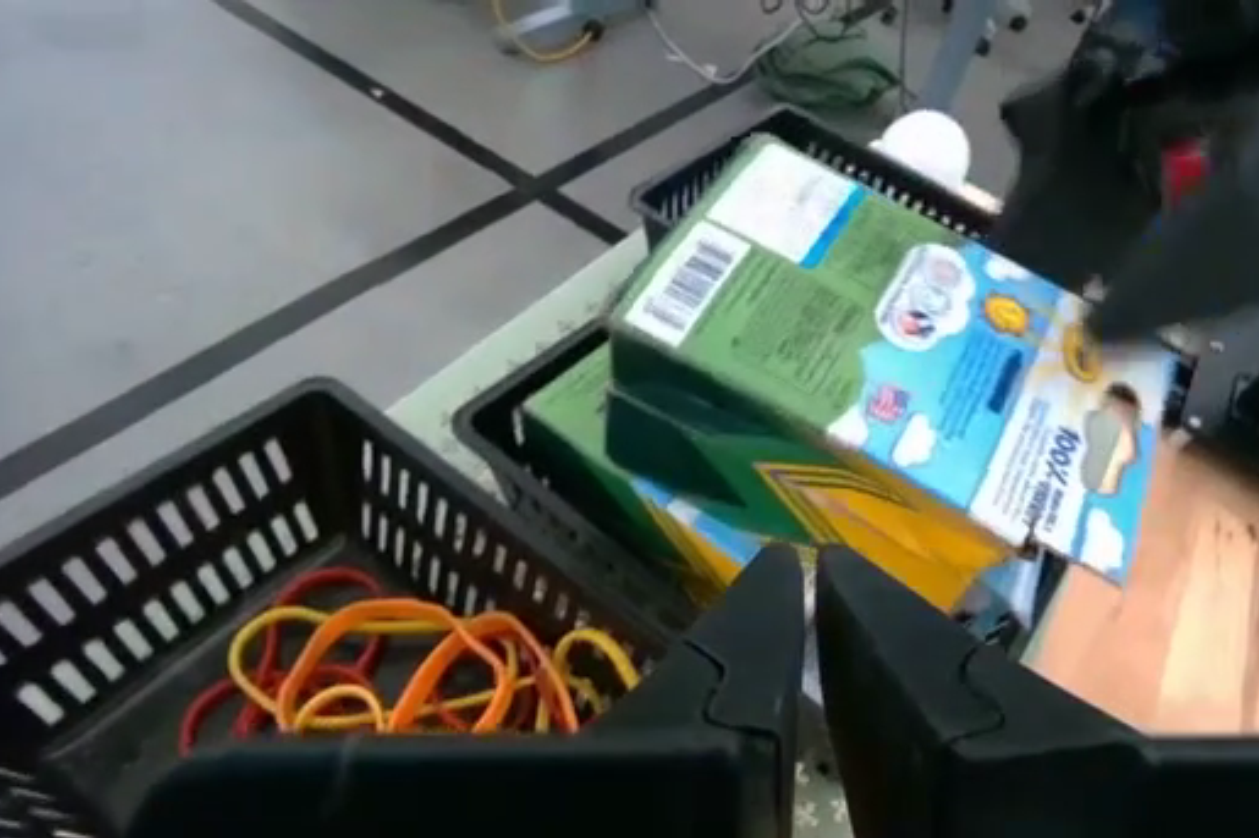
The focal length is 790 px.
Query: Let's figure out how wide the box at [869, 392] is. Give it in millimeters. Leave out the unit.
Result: 82
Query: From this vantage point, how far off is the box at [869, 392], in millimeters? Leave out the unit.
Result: 168
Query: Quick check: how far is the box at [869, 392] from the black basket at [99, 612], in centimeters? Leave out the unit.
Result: 18.4
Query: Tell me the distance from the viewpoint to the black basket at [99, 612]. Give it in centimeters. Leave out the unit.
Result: 18.2
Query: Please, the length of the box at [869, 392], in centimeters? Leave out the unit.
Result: 12.0
